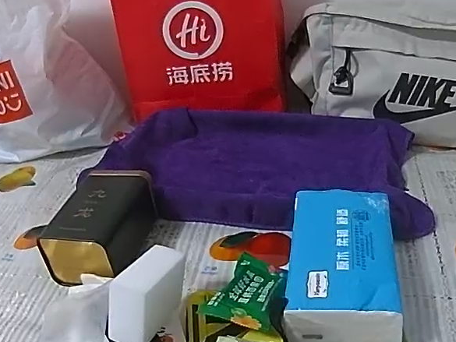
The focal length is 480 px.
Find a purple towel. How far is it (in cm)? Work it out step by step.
Pixel: (234, 168)
Edges: (102, 159), (404, 180)
Apparent size = sqrt((404 - 102)^2 + (180 - 159)^2) = 303 px
Real size: about 36.1 cm
Depth = focal length * real size / apparent size = 480 * 36.1 / 303 = 57.2 cm
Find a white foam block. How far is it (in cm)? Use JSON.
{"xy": [147, 291], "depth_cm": 32.4}
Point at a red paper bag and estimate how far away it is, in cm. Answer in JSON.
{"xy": [199, 21], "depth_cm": 60.6}
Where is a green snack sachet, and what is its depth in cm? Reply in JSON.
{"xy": [243, 302], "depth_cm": 37.4}
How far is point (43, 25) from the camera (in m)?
0.54
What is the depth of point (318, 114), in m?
0.66
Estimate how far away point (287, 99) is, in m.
0.73
